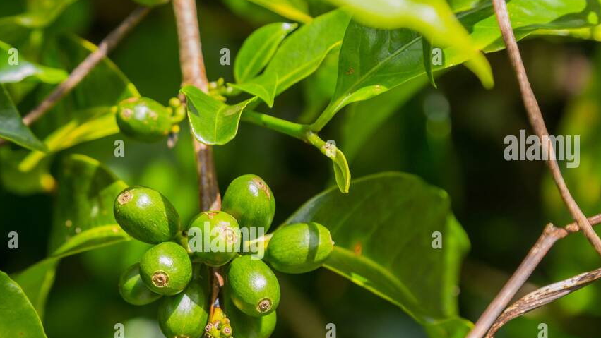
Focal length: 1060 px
(1) What's the distance between the brown stem at pixel 556,171 and the green coffee cherry at pixel 146,214?
a. 9.8 in b. 2.4 in c. 6.2 in d. 3.9 in
Solution: d
(2) What would you say the width of the green coffee cherry at pixel 146,214 is?
Solution: 0.5 in
